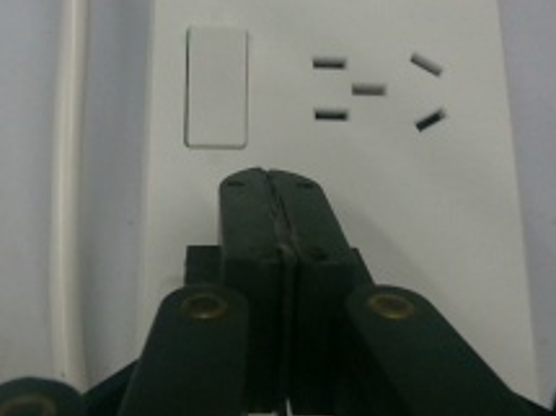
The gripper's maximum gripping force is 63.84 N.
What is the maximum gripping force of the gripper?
63.84 N
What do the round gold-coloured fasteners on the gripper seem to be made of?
Metal, perhaps brass
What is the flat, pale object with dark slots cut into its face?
It is a power strip with a socket and a switch.
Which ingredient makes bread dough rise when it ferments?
Yeast
Can you tell how far point (156, 86) is from the camera? (in centimeters) No need to be exact. Answer in JSON.
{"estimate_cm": 13}
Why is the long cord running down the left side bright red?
It isn't red; it's white
